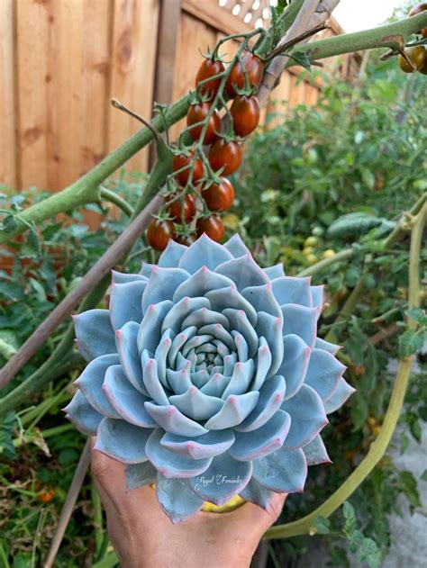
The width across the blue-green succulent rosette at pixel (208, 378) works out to 6.1 inches.
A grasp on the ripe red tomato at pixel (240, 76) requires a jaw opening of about 0.9 inches.
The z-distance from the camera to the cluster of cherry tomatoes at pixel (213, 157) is 21.5 inches.
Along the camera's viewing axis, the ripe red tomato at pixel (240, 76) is 20.5 inches out.
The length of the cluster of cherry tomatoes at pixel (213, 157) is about 5.6 inches.
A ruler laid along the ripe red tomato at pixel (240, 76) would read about 1.2 inches.
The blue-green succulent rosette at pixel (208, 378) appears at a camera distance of 17.2 inches.
